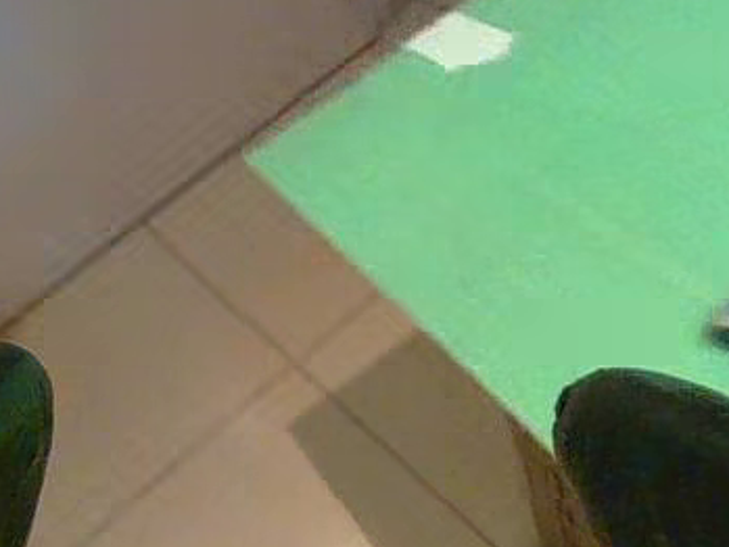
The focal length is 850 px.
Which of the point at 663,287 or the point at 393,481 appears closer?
the point at 663,287

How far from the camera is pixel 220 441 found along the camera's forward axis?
88.6 centimetres

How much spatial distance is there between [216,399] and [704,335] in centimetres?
70.3

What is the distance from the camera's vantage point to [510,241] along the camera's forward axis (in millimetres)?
324

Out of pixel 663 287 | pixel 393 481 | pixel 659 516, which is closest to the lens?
pixel 659 516

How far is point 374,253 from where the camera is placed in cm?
33.9

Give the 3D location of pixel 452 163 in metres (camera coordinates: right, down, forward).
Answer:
(0.035, -0.044, 0.360)

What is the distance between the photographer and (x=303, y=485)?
84.3 cm

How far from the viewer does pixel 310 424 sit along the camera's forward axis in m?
0.877

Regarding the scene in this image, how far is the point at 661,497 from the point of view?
0.273ft

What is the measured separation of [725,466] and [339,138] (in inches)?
13.03

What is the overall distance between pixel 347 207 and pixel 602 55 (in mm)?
123

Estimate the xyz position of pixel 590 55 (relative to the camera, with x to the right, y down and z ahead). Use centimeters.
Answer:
(9.3, -9.0, 37.8)

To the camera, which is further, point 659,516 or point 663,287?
point 663,287

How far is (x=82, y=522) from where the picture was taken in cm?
86.4

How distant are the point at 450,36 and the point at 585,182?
0.124 meters

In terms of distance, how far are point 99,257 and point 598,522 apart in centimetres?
105.9

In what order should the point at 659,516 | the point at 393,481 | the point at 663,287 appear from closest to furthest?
the point at 659,516
the point at 663,287
the point at 393,481

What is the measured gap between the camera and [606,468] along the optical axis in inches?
3.62

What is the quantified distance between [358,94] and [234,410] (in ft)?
1.844

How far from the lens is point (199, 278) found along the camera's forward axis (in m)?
1.016

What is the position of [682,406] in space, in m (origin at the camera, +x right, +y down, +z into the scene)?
(0.031, 0.013, 0.087)
